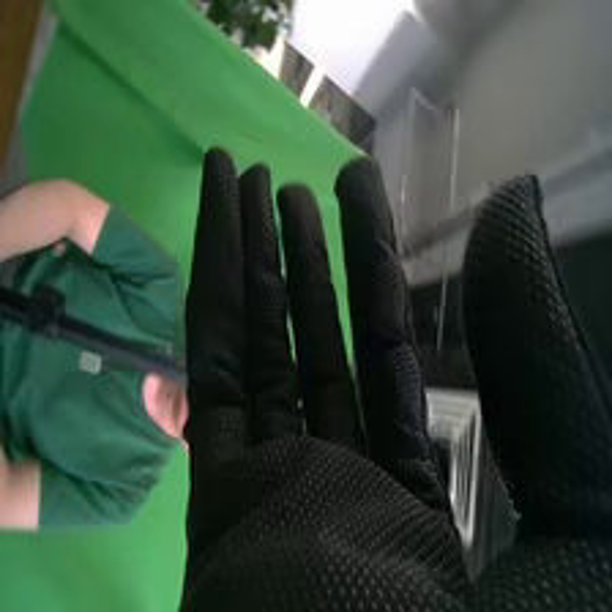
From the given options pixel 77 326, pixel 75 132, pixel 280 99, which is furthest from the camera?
pixel 280 99

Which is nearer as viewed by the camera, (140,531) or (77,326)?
(77,326)

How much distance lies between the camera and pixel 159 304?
2.668ft

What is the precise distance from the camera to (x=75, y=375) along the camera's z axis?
2.364 ft

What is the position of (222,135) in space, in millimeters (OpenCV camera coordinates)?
(-352, -388, 1258)

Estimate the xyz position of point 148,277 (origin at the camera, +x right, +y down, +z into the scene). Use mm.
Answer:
(-414, -39, 795)

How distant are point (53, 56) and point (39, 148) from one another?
0.174 metres

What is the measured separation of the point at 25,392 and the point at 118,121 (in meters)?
0.619

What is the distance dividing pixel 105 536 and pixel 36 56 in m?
0.917

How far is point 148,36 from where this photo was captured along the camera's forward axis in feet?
3.627

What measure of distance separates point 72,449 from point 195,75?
33.49 inches

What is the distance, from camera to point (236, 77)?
4.149 feet

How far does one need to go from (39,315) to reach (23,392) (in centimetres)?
47.2

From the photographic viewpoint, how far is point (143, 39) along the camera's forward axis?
1.095 metres

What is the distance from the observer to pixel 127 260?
75.6 cm

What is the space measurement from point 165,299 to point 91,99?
567mm

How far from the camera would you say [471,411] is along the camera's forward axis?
1.817 metres

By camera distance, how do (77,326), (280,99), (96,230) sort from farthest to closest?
(280,99) > (96,230) > (77,326)

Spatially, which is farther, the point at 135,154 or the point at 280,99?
the point at 280,99

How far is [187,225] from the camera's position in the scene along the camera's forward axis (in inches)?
46.21

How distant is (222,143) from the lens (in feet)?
4.140

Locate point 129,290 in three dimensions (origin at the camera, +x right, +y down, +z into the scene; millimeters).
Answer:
(-451, -18, 773)
